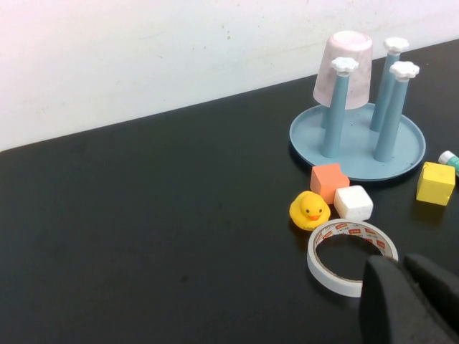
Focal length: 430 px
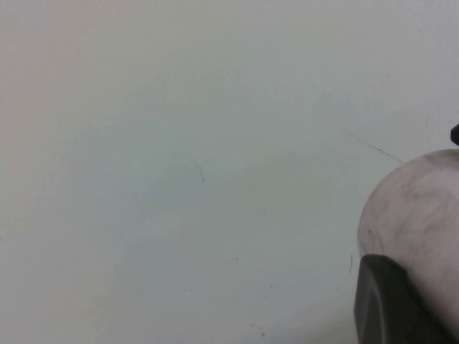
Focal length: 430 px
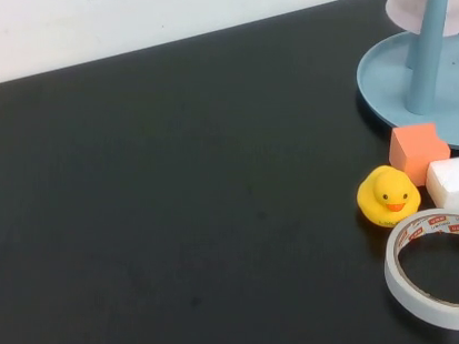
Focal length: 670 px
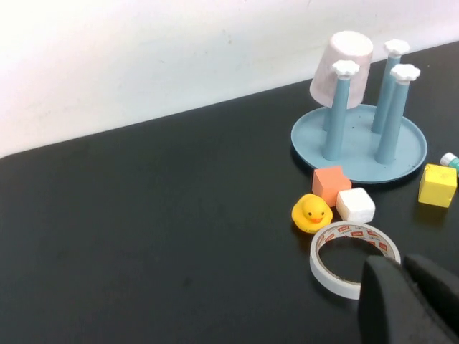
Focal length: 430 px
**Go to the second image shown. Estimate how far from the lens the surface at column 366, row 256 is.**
11.2 cm.

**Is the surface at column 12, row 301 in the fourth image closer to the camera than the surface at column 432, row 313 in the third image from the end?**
No.

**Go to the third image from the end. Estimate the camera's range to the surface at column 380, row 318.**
8.8 cm.

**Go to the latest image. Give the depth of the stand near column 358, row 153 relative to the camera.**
63.9 cm.

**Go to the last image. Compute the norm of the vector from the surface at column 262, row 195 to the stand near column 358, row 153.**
17.2 cm.

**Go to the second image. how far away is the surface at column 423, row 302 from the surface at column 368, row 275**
1.8 cm.

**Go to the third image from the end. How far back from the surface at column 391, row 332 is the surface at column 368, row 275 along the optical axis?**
2.7 cm.

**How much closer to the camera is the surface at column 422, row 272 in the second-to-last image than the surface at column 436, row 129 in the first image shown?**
20.2 cm.

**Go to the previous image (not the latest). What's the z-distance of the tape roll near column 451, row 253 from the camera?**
49.1 cm.

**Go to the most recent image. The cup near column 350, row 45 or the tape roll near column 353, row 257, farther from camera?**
The cup.

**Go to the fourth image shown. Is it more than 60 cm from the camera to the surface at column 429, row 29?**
Yes.

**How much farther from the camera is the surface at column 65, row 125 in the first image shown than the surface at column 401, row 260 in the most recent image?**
21.7 cm.

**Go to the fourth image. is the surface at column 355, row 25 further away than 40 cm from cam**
Yes.

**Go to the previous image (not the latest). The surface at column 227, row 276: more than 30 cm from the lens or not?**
Yes.

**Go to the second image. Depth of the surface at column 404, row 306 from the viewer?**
8.7 cm.

